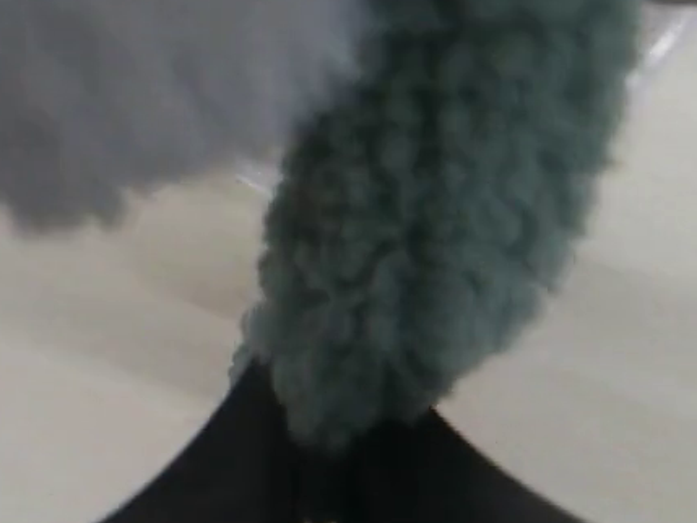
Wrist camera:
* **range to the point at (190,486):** 0.075 meters
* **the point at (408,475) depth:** 0.078 meters
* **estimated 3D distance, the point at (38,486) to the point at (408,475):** 0.198 meters
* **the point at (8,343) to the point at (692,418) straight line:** 0.194 meters
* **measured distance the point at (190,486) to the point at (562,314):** 0.168 meters
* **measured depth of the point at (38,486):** 0.243 meters
